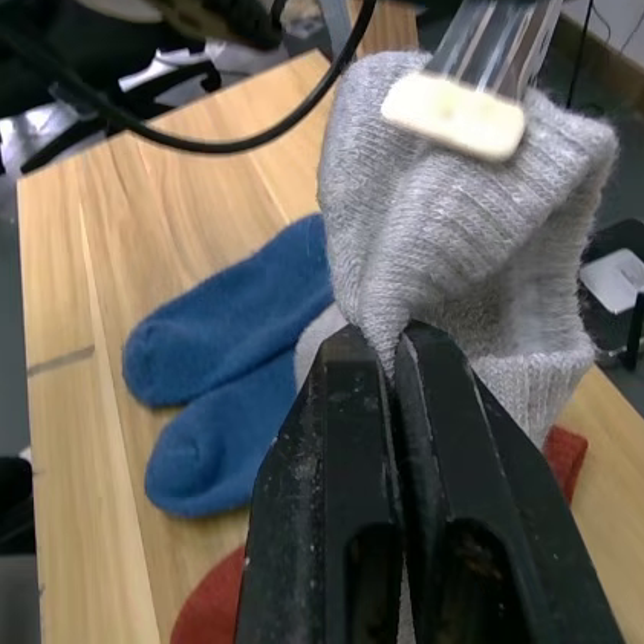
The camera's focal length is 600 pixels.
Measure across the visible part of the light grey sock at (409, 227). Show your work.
True size ~ 4.7 cm
Opposite edges: (320, 199), (575, 280)
Size in the image = sqrt((575 - 320)**2 + (280 - 199)**2) = 268 px
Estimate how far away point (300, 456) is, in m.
0.066
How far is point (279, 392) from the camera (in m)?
0.312
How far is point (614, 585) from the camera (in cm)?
24.0
